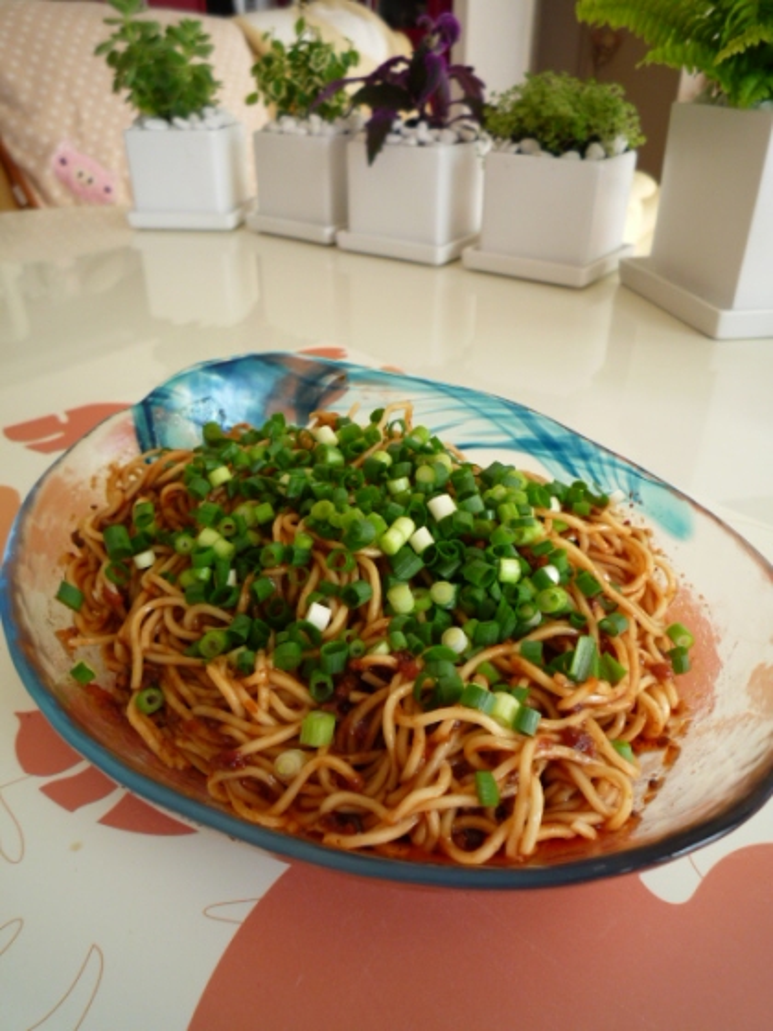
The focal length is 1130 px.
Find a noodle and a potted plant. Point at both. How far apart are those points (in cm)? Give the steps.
Noodle: pixel (383, 636), depth ≈ 38.1 cm
Potted plant: pixel (416, 155), depth ≈ 68.8 cm
Difference across the image ≈ 26.1 cm
Depth difference = 68.8 - 38.1 = 30.7 cm
Distance = √(difference across the image² + depth difference²) = √(26.1² + 30.7²) = 40.3 cm
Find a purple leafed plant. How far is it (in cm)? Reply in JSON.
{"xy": [416, 87], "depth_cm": 69.8}
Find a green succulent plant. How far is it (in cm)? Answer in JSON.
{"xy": [564, 113], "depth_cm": 64.7}
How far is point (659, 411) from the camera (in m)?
0.546
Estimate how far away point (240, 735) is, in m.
0.373
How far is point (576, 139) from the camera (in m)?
0.653
